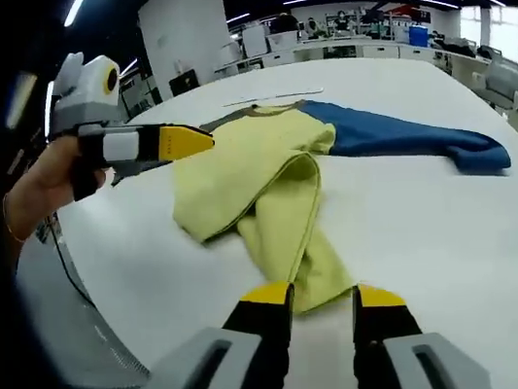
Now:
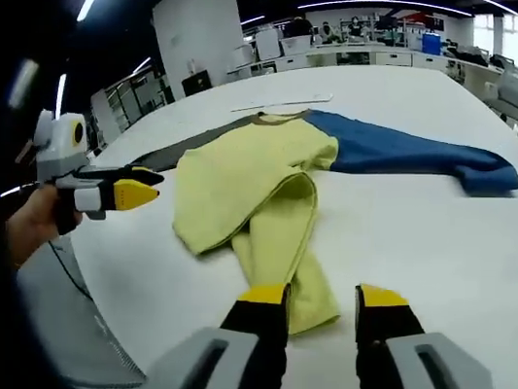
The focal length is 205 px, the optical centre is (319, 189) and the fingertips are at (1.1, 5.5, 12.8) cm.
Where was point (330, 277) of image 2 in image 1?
[340, 253]
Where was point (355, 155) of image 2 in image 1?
[352, 139]
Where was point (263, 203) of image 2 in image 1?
[269, 185]
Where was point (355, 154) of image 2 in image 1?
[352, 138]
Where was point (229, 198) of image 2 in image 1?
[233, 184]
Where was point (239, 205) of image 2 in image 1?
[243, 189]
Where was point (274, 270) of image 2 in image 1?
[282, 251]
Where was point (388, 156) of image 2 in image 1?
[383, 139]
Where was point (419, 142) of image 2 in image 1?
[412, 126]
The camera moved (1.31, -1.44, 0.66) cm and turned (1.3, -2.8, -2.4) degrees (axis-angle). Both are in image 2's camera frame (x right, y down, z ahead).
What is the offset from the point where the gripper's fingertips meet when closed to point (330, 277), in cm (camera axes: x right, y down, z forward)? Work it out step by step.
Match in image 1: (340, 253)
Lens distortion: too large to triangulate
Depth: about 15.5 cm
Right of the camera: about 0.9 cm
Down from the camera: about 7.1 cm
From the fingertips = (right, down, depth) - fingertips = (0.9, 7.1, 15.5) - (1.1, 5.5, 12.8) = (-0.2, 1.6, 2.7) cm
Between the fingers? no
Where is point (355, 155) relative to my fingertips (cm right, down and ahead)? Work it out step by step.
Match in image 1: (352, 139)
Lens distortion: small
With the camera's turn undone = (352, 139) rotated by (-1.3, 2.8, 2.4) degrees = (364, 145)
Disparity in y = 145 - 155 = -10 px
Pixels from centre = 145 - 189 = -44 px
Depth = (focal length * move down - pixels from centre * move ahead) / disparity = (205 * (-1.44) - (-44) * 0.66) / (-10) = (-295.2 - (-29.04)) / (-10) = -266.16 / (-10) = 26.6 cm
Right of the camera: about 4.8 cm
Down from the camera: about -4.6 cm
From the fingertips = (right, down, depth) - fingertips = (4.8, -4.6, 26.6) - (1.1, 5.5, 12.8) = (3.7, -10.1, 13.8) cm
Between the fingers? no
